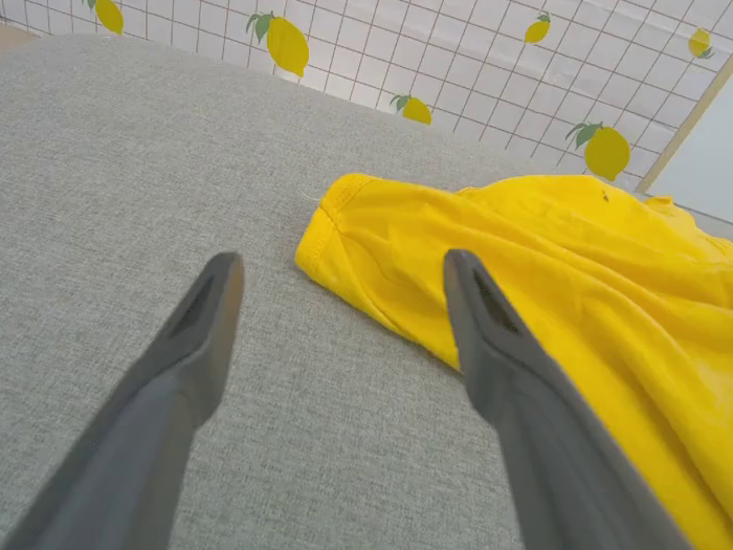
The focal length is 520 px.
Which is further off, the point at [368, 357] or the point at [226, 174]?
It's the point at [226, 174].
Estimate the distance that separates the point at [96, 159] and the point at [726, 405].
About 304 millimeters, straight-line.
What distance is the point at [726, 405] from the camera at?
Its depth is about 206 millimeters.
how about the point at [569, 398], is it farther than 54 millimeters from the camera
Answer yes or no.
Yes
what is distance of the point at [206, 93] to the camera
Roughly 339 millimeters from the viewpoint.
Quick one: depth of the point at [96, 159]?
The point at [96, 159] sits about 253 millimeters away.
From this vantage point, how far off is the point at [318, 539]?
It's about 159 millimeters away.
